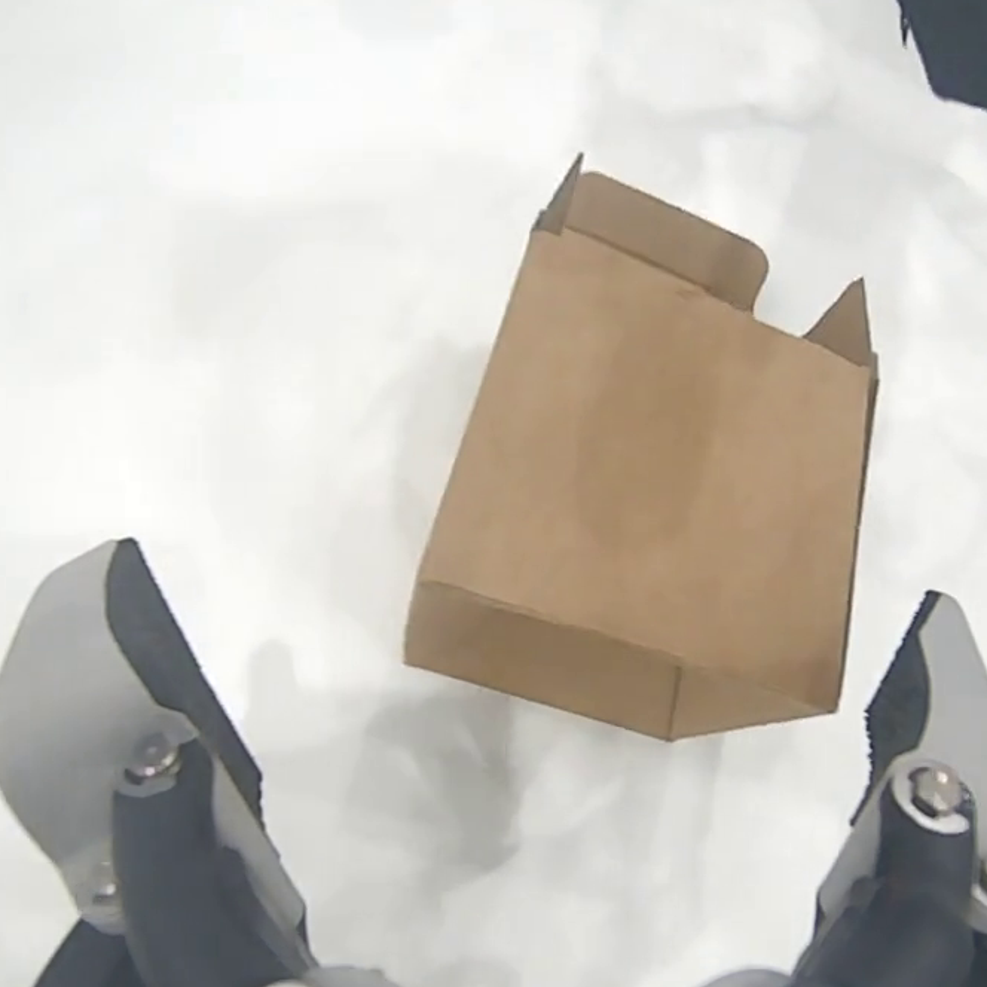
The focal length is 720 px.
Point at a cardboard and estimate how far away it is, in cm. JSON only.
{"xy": [642, 544], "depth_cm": 13.1}
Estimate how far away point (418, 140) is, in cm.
24.8
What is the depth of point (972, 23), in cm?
14.1
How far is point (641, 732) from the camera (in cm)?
20.3
